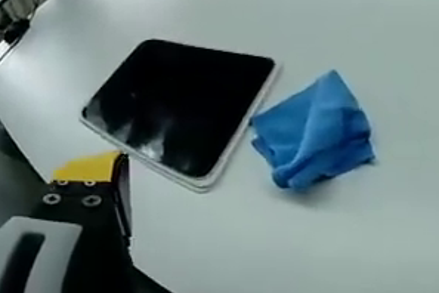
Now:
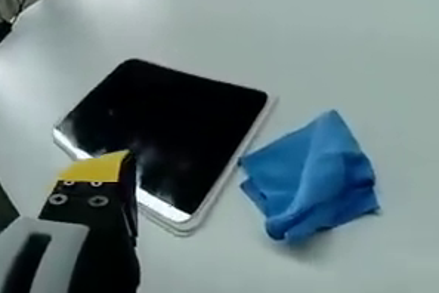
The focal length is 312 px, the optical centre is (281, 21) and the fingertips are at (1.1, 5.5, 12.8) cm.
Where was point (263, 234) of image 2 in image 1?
[272, 184]
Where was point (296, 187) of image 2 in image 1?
[300, 140]
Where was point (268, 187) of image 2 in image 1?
[276, 142]
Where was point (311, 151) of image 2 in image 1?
[313, 107]
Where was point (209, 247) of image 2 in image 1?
[225, 200]
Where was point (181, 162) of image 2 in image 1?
[197, 128]
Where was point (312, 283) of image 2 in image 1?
[317, 227]
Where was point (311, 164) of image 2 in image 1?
[313, 118]
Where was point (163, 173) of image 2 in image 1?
[182, 139]
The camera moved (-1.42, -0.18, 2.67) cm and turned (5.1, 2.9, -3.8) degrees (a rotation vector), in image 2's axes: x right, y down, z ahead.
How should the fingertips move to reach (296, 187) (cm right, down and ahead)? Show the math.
Match in image 1: (300, 140)
Lens distortion: large, but it has little effect on this depth
With the camera's turn undone = (300, 140) rotated by (-5.1, -2.9, 3.8) degrees = (275, 173)
Parallax in x = 275 - 296 = -21 px
Pixels from centre = 275 - 281 = -6 px
Depth = (focal length * move right - pixels from centre * move ahead) / parallax = (312 * (-1.42) - (-6) * 2.67) / (-21) = (-443.04 - (-16.02)) / (-21) = -427.02 / (-21) = 20.3 cm
Right of the camera ~ 1.1 cm
Down from the camera ~ 12.0 cm
From the fingertips = (right, down, depth) - fingertips = (1.1, 12.0, 20.3) - (1.1, 5.5, 12.8) = (0.0, 6.5, 7.5) cm
Would closing now pinch that exact spot? no
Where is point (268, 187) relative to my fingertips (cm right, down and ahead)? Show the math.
Match in image 1: (276, 142)
Lens distortion: too large to triangulate
Depth ~ 20.7 cm
Right of the camera ~ -1.0 cm
Down from the camera ~ 12.2 cm
From the fingertips = (right, down, depth) - fingertips = (-1.0, 12.2, 20.7) - (1.1, 5.5, 12.8) = (-2.1, 6.7, 7.9) cm
Would closing now pinch that exact spot? no
